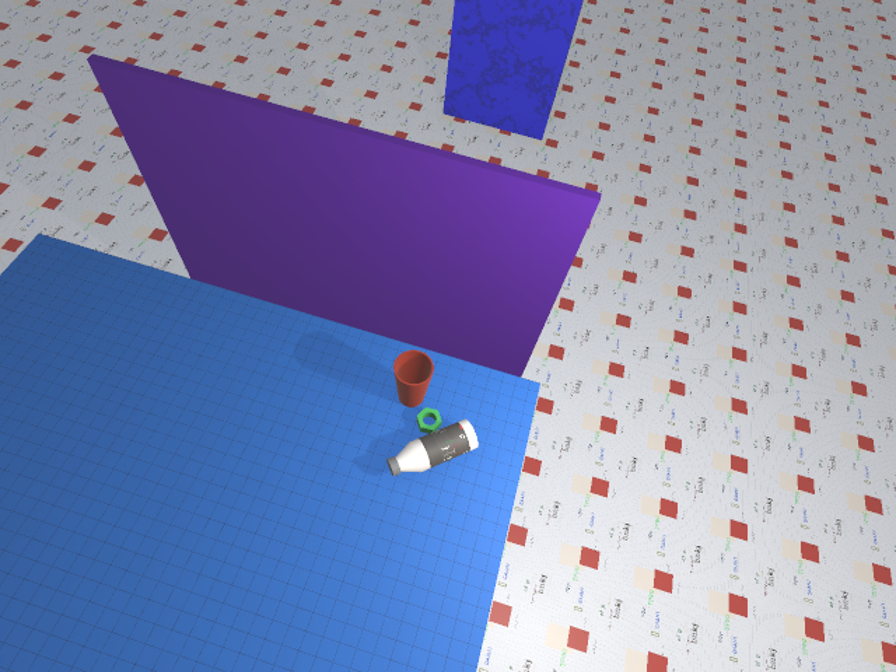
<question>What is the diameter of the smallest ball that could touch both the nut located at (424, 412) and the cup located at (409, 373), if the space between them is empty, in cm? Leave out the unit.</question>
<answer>1.5</answer>
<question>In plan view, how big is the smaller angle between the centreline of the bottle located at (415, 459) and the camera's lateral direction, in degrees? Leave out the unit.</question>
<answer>26</answer>
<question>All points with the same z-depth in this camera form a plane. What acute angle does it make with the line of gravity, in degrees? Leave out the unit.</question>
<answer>58</answer>
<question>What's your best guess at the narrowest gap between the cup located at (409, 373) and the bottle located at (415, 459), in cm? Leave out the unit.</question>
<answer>6.4</answer>
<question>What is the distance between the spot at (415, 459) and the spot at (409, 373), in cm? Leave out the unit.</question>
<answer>16.1</answer>
